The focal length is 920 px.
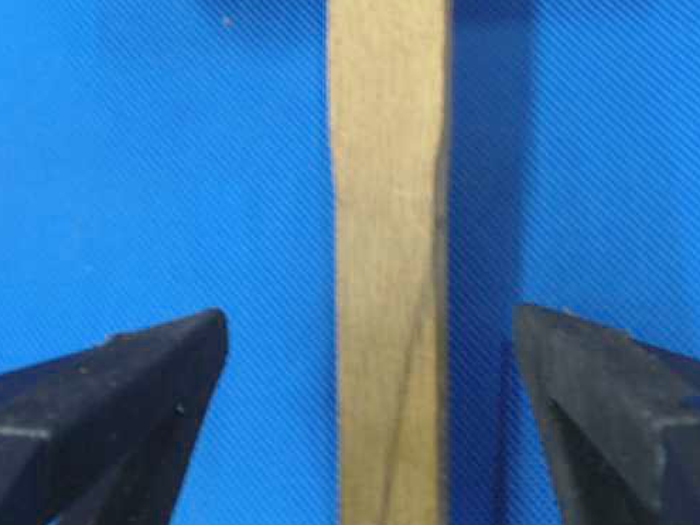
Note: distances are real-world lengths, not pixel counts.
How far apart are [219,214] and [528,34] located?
7.1 cm

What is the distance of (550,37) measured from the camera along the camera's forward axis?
17.1cm

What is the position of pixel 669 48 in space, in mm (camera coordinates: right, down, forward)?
(58, -39, 166)

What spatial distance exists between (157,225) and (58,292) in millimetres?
26

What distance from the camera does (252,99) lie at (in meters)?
0.189

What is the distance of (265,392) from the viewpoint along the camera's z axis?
18.4 centimetres

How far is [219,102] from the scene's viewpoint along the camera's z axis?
192 millimetres

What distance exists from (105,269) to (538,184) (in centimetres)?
9.3

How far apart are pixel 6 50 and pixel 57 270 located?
52 mm

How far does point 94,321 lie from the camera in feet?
0.645

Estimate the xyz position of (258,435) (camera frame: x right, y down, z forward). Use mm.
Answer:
(-18, 35, 184)

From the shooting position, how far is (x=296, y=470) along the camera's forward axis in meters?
0.181

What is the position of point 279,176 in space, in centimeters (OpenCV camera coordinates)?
(-1.4, -1.7, 18.7)

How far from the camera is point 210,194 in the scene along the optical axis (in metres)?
0.193

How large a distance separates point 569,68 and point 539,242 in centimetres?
3.3

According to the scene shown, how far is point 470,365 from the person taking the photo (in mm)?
173

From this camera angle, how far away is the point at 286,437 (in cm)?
18.2
